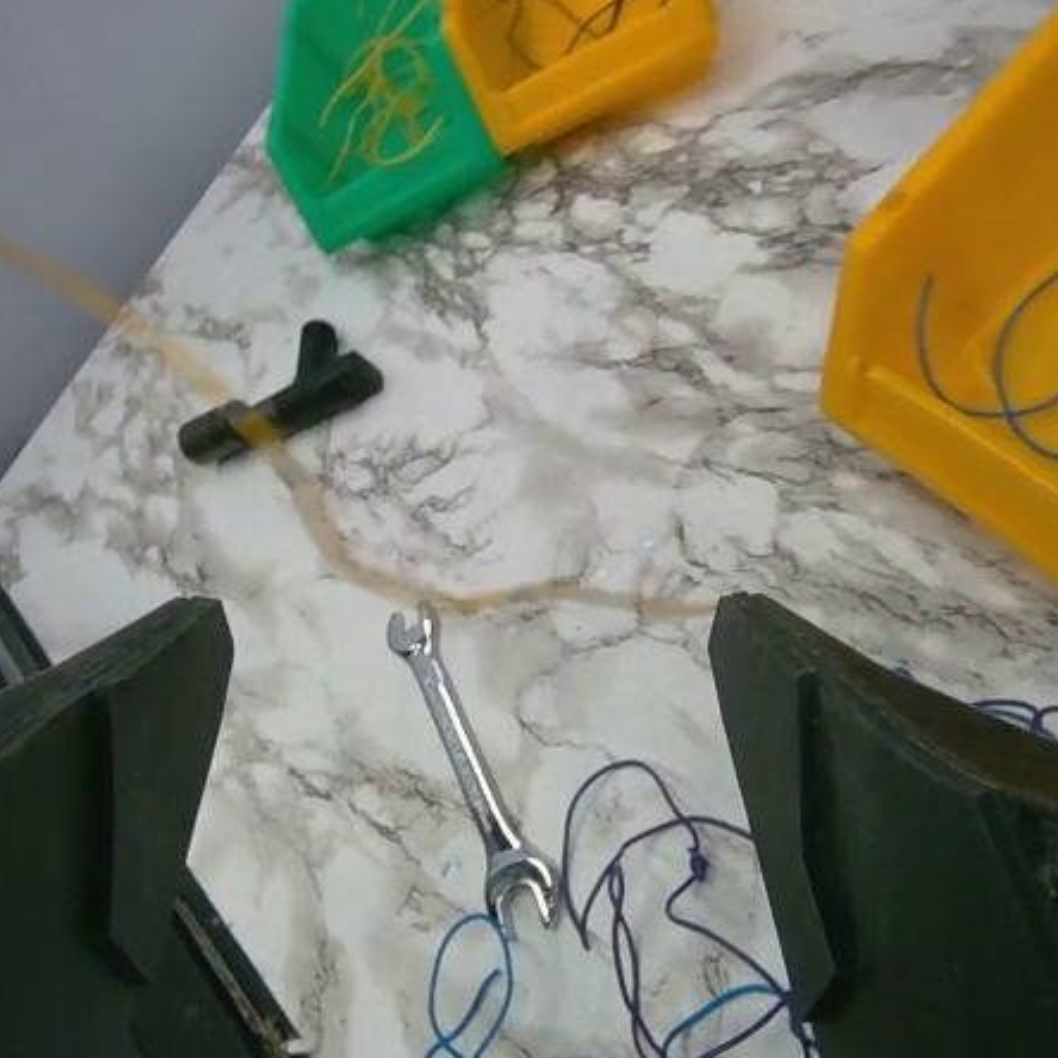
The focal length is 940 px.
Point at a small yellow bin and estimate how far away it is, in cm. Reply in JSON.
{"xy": [577, 20], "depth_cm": 52.3}
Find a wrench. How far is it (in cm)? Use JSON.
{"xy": [513, 866], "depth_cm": 33.6}
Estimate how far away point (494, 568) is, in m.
0.40
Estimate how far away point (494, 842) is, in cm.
34.4
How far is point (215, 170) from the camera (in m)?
0.78
